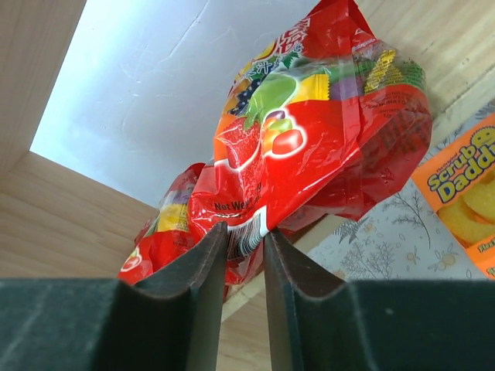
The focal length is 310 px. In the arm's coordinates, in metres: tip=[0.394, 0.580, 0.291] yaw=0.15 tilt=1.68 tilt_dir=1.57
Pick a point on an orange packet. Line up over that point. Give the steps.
Orange packet: at (465, 193)
Going straight down, the gripper lands at: (248, 229)
Error right in the picture ≈ 0.066 m
Error up in the picture ≈ 0.123 m
Picture right, in the arm's axes = (cos(yaw), sin(yaw)) = (cos(0.15), sin(0.15)) = (0.989, 0.149)
Picture up, in the arm's axes = (-sin(yaw), cos(yaw)) = (-0.149, 0.989)
Move = error right × picture right + error up × picture up = 0.066 × (0.989, 0.149) + 0.123 × (-0.149, 0.989) = (0.047, 0.131) m
Goal = tip + move = (0.394, 0.580) + (0.047, 0.131) = (0.441, 0.711) m
Length of the move = √(0.047² + 0.131²) = 0.139 m
Already lined up (within 0.02 m)? 0.139 ≥ 0.02, so no
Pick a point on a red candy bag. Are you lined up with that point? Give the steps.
Red candy bag: at (309, 131)
Going straight down, the gripper lands at: (248, 229)
Error right in the picture ≈ 0.051 m
Error up in the picture ≈ 0.020 m
Picture right, in the arm's axes = (cos(yaw), sin(yaw)) = (cos(0.15), sin(0.15)) = (0.989, 0.149)
Picture up, in the arm's axes = (-sin(yaw), cos(yaw)) = (-0.149, 0.989)
Move = error right × picture right + error up × picture up = 0.051 × (0.989, 0.149) + 0.020 × (-0.149, 0.989) = (0.047, 0.027) m
Goal = tip + move = (0.394, 0.580) + (0.047, 0.027) = (0.441, 0.607) m
Length of the move = √(0.047² + 0.027²) = 0.054 m
Lined up (within 0.02 m)? 0.054 ≥ 0.02, so no
